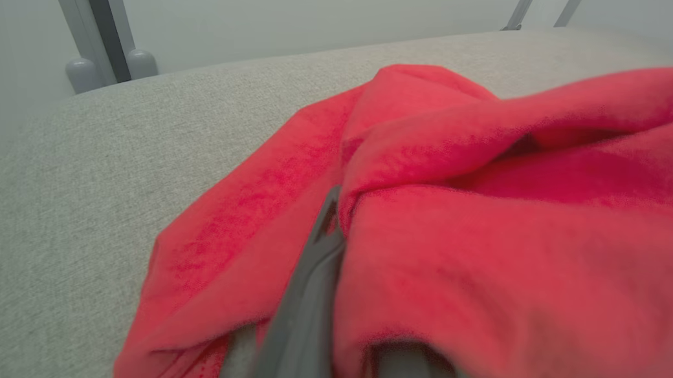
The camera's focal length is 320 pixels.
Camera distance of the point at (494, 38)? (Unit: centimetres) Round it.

The point at (494, 38) is at a depth of 41 cm.

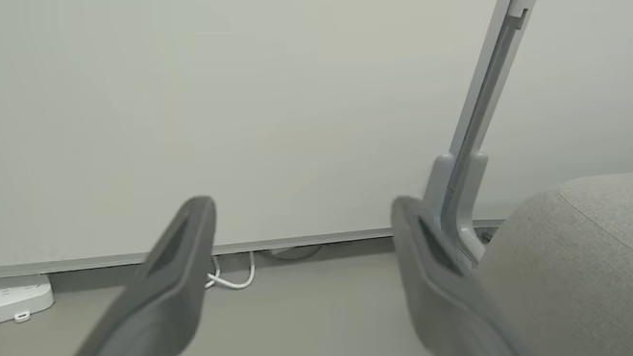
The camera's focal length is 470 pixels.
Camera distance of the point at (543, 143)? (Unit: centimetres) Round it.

The point at (543, 143) is at a depth of 92 cm.

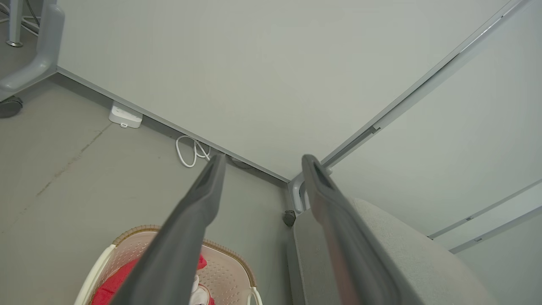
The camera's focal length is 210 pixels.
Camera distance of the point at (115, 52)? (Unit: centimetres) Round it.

The point at (115, 52) is at a depth of 56 cm.

